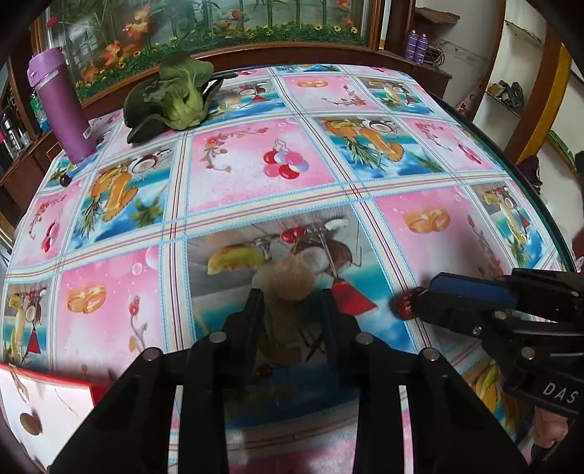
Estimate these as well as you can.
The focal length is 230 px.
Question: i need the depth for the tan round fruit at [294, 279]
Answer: 13.3 cm

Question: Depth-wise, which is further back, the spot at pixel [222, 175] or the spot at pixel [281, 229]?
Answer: the spot at pixel [222, 175]

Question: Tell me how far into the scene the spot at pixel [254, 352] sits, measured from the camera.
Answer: 7.9 cm

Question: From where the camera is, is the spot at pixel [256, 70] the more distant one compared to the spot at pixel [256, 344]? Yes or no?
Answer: yes

